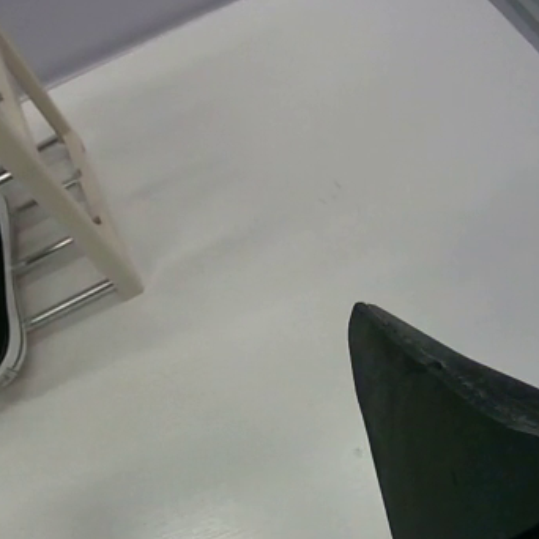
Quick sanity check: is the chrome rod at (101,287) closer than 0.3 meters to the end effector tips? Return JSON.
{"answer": false}

